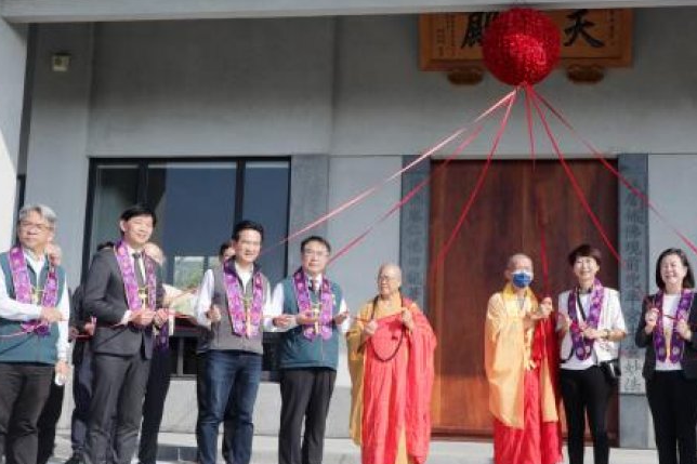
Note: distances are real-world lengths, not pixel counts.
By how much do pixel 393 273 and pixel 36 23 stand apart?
4471 mm

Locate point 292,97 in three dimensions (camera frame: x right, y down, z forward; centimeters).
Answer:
(-49, -120, 814)

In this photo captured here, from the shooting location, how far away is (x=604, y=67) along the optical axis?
7.59 metres

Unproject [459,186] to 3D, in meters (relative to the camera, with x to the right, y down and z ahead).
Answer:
(0.96, -0.39, 7.80)

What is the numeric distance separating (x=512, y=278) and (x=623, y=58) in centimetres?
299

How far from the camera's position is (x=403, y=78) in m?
7.98

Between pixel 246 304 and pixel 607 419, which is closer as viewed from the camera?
pixel 246 304

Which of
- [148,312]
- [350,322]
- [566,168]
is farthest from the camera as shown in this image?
[566,168]

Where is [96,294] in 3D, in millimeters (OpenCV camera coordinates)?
(-1295, 325, 4741)

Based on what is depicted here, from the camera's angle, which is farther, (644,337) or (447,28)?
(447,28)

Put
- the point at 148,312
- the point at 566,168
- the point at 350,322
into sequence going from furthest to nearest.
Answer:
the point at 566,168
the point at 350,322
the point at 148,312

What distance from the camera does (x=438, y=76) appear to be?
26.0 feet

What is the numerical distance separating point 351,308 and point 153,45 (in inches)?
122

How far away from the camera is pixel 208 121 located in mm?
8267

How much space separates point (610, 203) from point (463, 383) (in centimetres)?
196

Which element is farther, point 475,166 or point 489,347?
point 475,166

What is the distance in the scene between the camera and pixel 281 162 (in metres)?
8.20

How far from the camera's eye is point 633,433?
7046mm

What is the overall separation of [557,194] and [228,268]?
342cm

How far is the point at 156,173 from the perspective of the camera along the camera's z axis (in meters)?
8.46

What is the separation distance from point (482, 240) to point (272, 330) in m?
2.84

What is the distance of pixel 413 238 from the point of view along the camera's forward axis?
302 inches

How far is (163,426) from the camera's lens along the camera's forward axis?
26.0ft
